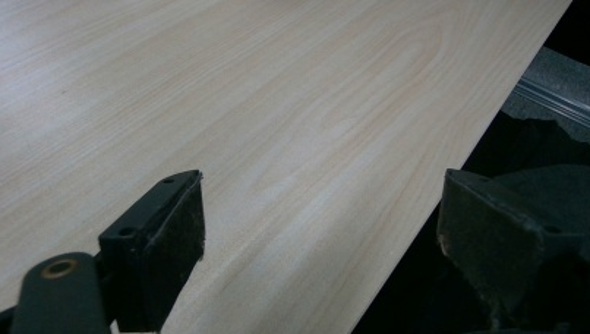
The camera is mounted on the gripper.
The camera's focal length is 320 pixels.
Q1. What's the z-distance of the spot at pixel <319, 22> from the camera, in inches? Just the number.
A1. 8.5

Q2. How far into the scene is the spot at pixel <579, 254>, counting from the camera, in inches? Just the number.
A2. 2.4

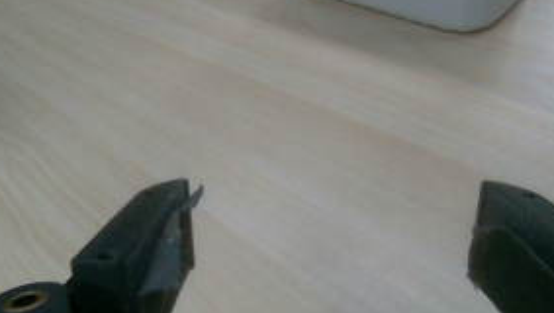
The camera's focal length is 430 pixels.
Q3. What's the z-distance of the spot at pixel <507, 90> from the camera, in inches? Just the number.
A3. 7.6

Q4. How far into the scene is the spot at pixel <75, 47>, counting from the camera, in inches? Just the number.
A4. 13.1

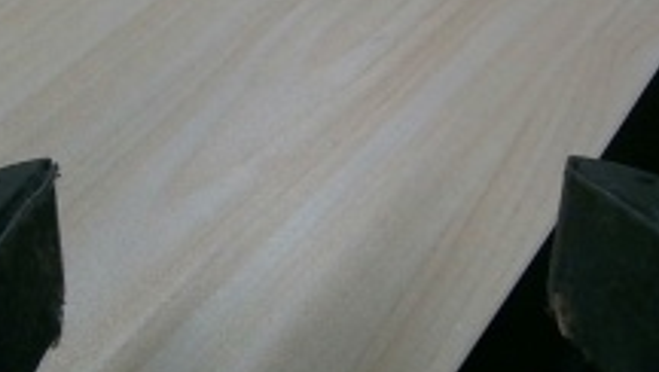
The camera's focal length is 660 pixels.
Q5. What's the z-distance of the spot at pixel <190, 199> from the camera, in inches? Just the number.
A5. 5.5

Q6. How far into the scene is the spot at pixel <270, 239>, counting from the camera, in inches? Just the number.
A6. 5.4

